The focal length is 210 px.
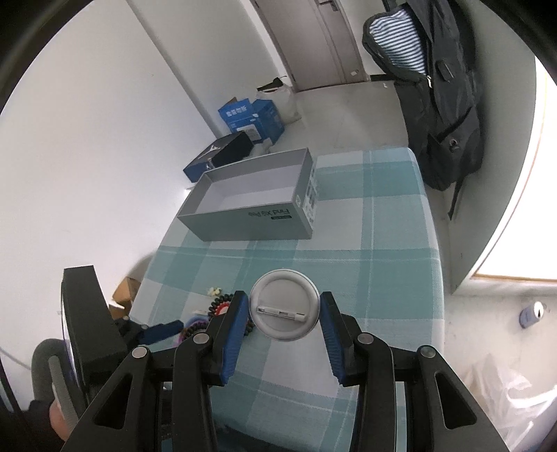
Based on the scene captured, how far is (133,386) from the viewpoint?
0.145 ft

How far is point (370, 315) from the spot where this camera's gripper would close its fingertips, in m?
0.093

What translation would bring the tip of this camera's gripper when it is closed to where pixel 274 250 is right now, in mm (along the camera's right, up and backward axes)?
(-13, 25, -131)

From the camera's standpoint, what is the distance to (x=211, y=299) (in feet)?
0.836

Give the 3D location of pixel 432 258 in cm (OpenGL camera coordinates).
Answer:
(14.4, -1.7, -17.4)

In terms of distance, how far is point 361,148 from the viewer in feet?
3.346

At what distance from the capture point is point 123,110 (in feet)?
2.267

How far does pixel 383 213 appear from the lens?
0.745 ft

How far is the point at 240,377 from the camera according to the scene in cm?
18.3

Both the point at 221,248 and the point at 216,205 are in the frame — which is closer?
the point at 221,248

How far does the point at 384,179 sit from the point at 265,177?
17.1cm

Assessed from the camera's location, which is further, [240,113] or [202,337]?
[240,113]

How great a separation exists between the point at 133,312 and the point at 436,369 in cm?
41.3

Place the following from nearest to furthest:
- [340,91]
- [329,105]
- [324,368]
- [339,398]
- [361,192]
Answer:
[339,398]
[324,368]
[361,192]
[329,105]
[340,91]

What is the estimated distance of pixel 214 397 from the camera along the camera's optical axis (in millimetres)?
175

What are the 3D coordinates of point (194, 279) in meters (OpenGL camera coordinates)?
(-0.129, -0.055, -0.286)

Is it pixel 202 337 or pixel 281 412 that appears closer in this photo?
pixel 202 337

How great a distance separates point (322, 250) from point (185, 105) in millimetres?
1316

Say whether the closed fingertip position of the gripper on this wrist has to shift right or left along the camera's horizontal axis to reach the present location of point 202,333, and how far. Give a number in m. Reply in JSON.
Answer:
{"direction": "left", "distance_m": 0.035}

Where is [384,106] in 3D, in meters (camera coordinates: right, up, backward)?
(0.735, 0.990, -1.228)

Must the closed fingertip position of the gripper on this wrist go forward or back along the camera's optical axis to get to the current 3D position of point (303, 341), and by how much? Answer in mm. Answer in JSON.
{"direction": "forward", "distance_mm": 55}

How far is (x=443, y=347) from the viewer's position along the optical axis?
125mm

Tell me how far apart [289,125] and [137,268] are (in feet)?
4.687

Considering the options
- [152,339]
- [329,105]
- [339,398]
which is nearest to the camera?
[339,398]

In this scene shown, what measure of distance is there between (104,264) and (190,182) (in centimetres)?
67.5

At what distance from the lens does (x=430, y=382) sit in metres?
0.047

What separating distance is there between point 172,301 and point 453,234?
2.397 ft
